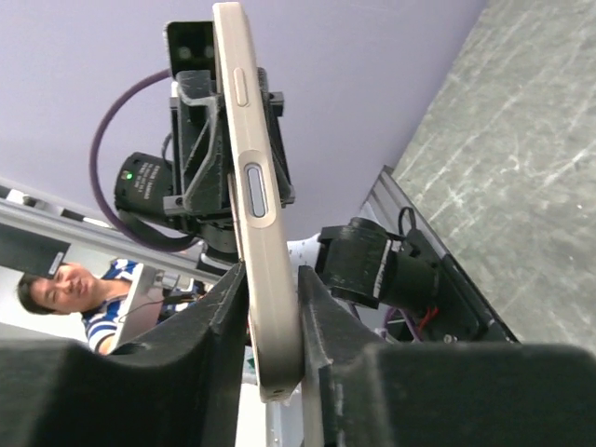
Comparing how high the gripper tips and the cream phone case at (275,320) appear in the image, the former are higher.
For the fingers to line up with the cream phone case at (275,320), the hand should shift 2 mm to the right.
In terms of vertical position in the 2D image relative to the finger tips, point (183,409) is further down.
